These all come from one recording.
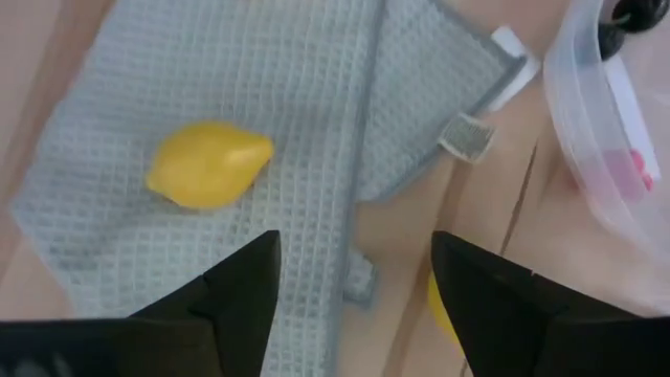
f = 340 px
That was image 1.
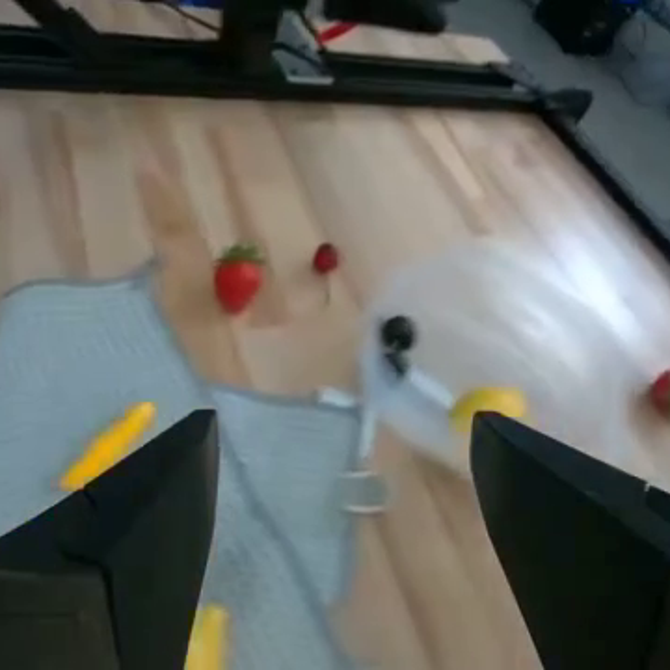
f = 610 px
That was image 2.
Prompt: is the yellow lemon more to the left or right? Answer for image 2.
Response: right

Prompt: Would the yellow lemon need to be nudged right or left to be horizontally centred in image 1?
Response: right

